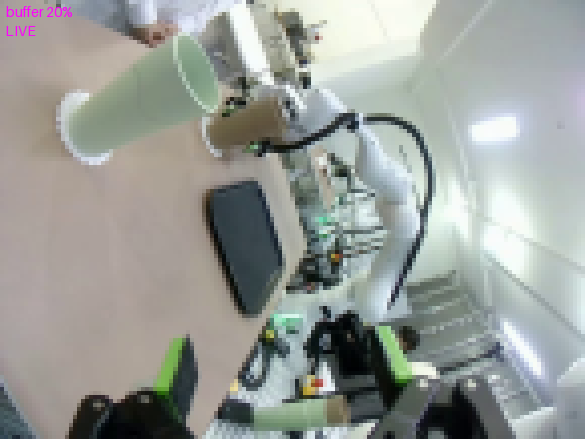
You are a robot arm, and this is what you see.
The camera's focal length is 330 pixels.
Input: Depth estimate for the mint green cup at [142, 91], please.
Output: 26 cm
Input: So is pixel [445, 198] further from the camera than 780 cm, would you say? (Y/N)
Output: N
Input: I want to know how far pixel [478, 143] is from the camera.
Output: 325 cm
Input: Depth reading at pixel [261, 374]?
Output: 97 cm
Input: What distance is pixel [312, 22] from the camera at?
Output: 430 cm
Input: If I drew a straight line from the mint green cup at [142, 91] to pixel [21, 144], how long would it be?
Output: 13 cm
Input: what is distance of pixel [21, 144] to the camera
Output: 23 cm
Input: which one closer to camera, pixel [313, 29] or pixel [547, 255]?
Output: Pixel [547, 255]
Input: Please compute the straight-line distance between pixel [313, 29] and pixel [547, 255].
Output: 421 cm
